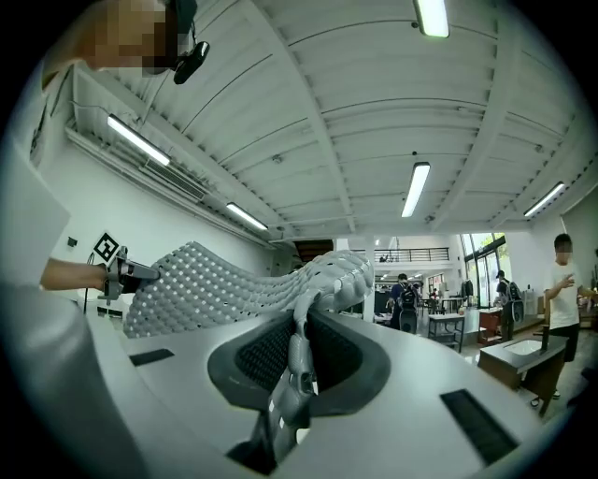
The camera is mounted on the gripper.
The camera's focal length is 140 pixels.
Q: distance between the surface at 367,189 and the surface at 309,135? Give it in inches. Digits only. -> 51.7
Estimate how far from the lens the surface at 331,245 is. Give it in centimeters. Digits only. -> 427.0
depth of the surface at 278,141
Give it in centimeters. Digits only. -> 155.5
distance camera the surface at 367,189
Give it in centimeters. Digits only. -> 216.7
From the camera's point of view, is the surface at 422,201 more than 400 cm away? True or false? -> false
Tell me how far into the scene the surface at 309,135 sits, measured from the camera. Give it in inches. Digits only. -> 56.3
